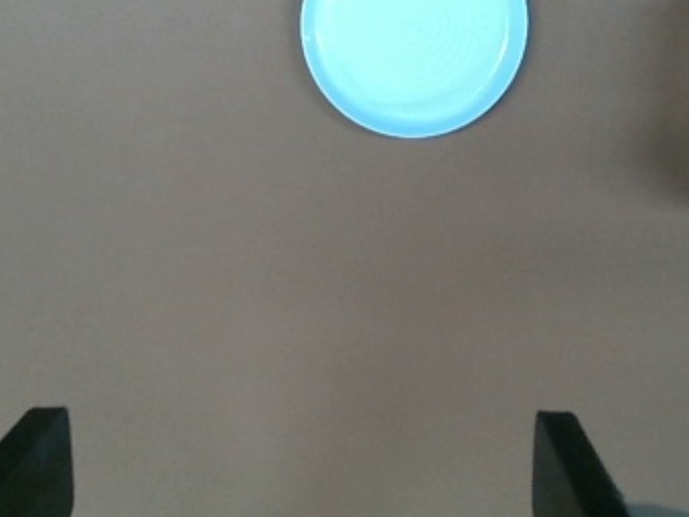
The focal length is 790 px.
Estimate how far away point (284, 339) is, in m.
0.71
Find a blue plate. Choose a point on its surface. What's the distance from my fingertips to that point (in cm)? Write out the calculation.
Where the fingertips would meet: pixel (301, 455), depth: about 16.4 cm
Blue plate: pixel (414, 19), depth: about 65.5 cm
Forward = object depth - fingertip depth = 65.5 - 16.4 = 49.1 cm
Right of the fingertips: about 6.3 cm
Down from the fingertips: about -17.8 cm
Total distance = sqrt(forward^2 + right^2 + down^2) = sqrt(49.1^2 + 6.3^2 + (-17.8)^2) = 52.6 cm
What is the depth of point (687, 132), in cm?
66.7
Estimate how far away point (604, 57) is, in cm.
66.0
